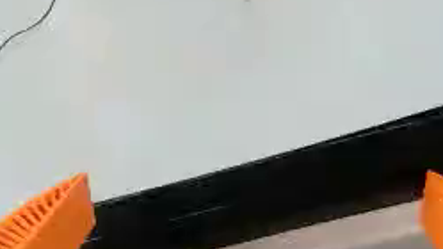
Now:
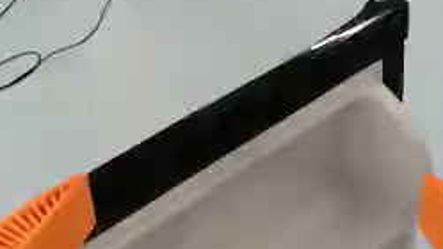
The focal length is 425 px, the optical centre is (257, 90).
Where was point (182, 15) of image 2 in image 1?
out of view
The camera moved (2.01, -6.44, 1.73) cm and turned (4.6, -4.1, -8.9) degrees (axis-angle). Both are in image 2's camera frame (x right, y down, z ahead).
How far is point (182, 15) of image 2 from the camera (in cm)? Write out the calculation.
Match in image 1: out of view, so can't triangulate
Estimated depth ≈ 202.1 cm
